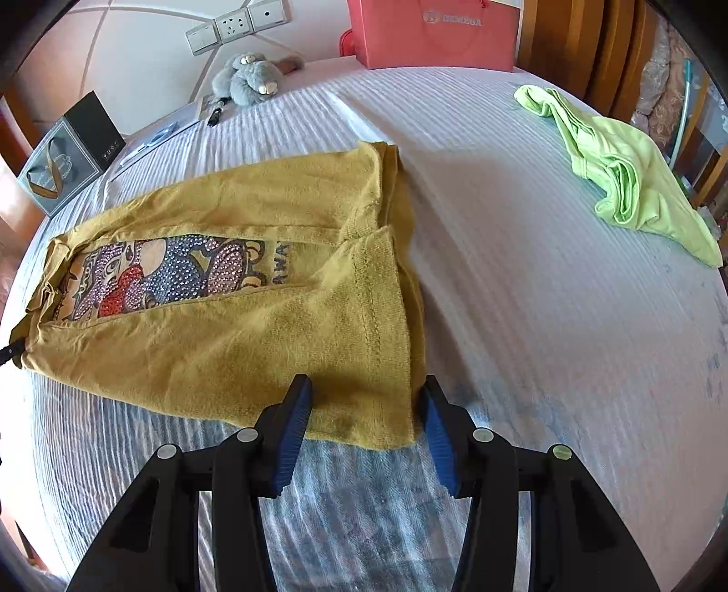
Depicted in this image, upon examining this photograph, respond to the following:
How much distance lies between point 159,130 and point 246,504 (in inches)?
22.70

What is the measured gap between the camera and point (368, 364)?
0.114 metres

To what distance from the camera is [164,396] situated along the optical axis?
12.4 centimetres

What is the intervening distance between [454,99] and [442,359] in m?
0.305

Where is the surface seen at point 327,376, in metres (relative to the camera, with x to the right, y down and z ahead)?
(-0.015, 0.029, 0.118)

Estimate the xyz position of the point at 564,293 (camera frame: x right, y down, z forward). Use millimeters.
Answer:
(125, -9, 139)

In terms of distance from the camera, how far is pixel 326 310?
0.408 feet

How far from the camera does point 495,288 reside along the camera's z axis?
146mm

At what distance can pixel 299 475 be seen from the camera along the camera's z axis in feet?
0.379

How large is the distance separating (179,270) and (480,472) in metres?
0.204

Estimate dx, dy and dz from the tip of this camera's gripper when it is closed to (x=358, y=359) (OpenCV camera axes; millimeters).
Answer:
(-2, -15, -13)

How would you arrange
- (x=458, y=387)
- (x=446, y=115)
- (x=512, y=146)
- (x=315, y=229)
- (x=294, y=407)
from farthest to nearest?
1. (x=446, y=115)
2. (x=512, y=146)
3. (x=315, y=229)
4. (x=458, y=387)
5. (x=294, y=407)

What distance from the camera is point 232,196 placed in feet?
0.603

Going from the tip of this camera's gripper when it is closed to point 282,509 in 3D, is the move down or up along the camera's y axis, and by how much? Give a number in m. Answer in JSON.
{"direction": "down", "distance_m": 0.062}

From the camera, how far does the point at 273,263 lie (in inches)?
6.21

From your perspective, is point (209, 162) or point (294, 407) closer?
point (294, 407)

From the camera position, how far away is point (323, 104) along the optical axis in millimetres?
262

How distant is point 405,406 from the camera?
0.356 ft

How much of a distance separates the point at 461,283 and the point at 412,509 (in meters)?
0.120

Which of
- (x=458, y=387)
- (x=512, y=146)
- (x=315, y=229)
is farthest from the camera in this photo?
(x=512, y=146)

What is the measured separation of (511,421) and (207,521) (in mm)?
172

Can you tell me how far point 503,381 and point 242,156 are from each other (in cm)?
28.7

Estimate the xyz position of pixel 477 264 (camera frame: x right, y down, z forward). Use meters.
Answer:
(0.068, -0.026, 0.153)

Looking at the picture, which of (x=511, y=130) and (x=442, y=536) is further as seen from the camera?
(x=511, y=130)

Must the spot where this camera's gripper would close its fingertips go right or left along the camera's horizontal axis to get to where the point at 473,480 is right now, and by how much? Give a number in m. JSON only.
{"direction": "right", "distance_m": 0.029}

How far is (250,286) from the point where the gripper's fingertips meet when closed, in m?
0.086

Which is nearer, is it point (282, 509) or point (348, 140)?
point (282, 509)
